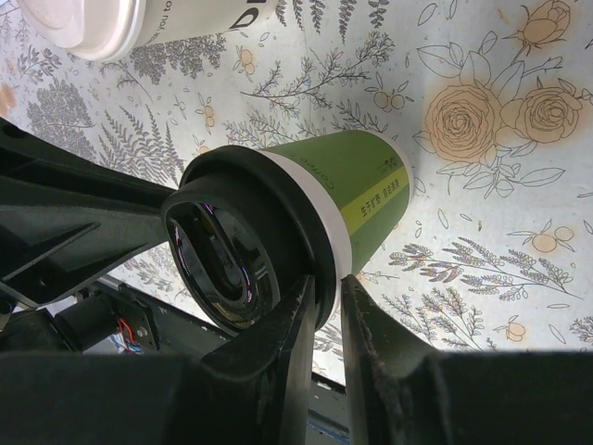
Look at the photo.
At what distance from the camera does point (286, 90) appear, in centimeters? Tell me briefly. Point (286, 90) is at a depth of 26.9 cm.
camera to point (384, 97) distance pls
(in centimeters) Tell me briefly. The depth of point (384, 97) is 22.9 cm.
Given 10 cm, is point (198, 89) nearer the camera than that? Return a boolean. False
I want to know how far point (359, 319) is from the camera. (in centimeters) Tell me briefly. The distance from the camera to point (359, 319) is 9.6 cm.
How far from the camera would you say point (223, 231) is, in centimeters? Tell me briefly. The range from the camera to point (223, 231) is 15.7 cm.
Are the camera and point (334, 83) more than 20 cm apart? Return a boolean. True
